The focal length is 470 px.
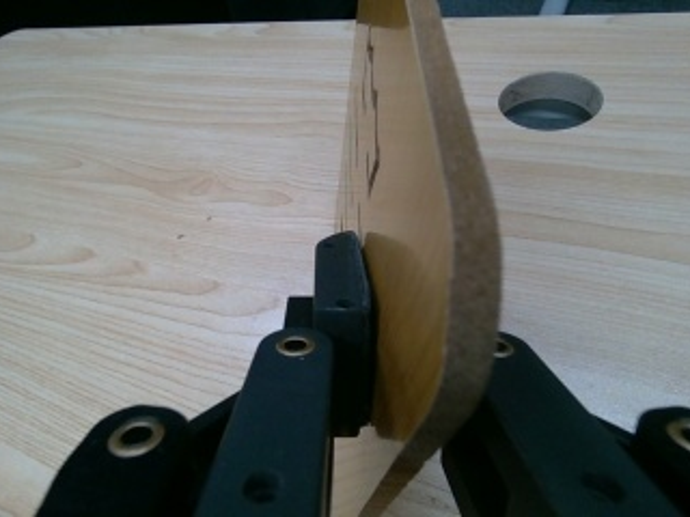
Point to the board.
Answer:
(412, 205)

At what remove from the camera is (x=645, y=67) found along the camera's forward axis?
24.9 centimetres

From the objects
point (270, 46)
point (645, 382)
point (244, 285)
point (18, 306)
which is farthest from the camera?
point (270, 46)

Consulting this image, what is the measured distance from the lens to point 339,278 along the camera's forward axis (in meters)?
0.095

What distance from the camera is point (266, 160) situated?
10.42 inches

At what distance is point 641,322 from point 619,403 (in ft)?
0.108

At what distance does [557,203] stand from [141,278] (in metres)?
0.198

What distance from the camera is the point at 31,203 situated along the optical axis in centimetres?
28.6

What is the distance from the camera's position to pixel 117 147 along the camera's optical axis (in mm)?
304

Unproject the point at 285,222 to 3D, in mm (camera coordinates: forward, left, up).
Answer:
(232, 30, 18)

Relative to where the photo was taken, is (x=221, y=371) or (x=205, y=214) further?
(x=205, y=214)

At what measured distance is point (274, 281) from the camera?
0.212 m

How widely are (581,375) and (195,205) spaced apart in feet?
0.652

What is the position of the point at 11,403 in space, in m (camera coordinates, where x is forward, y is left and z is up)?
(0.199, 0.147, -0.064)

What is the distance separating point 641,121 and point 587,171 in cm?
4.2

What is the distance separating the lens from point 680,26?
0.864ft

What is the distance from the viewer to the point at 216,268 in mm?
223

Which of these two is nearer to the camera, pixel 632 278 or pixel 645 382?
pixel 645 382
